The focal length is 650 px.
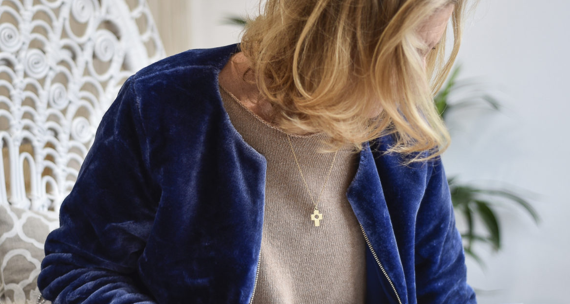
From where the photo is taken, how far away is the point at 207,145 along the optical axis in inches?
39.8

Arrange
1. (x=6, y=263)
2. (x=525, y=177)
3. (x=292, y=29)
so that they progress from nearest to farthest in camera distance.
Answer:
(x=292, y=29) → (x=6, y=263) → (x=525, y=177)

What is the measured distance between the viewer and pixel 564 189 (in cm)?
192

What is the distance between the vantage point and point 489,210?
186 cm

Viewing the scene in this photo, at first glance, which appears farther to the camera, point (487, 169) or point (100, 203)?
point (487, 169)

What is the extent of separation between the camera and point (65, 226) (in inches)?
39.6

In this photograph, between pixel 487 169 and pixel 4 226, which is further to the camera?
pixel 487 169

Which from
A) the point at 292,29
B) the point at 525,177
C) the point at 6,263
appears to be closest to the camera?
the point at 292,29

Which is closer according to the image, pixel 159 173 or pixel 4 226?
pixel 159 173

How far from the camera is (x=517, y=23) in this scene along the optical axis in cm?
195

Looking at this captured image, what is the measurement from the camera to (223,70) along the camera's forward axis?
1.08 metres

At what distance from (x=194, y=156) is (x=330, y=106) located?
0.76 ft

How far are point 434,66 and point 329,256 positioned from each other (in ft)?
1.12

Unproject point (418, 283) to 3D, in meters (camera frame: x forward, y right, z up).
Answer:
(1.17, 0.23, -0.23)

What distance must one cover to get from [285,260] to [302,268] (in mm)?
30

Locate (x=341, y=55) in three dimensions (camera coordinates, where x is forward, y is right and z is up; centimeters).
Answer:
(88, 8, 13)

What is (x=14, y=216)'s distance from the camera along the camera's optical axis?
1.28 m

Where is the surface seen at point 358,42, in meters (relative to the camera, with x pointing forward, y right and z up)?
(0.88, 0.10, 0.15)

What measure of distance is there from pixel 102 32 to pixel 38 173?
405 mm

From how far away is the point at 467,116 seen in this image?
202cm

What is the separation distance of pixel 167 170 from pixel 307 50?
0.28 m

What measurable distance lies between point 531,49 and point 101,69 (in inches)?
53.6

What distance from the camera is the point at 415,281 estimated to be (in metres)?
1.15
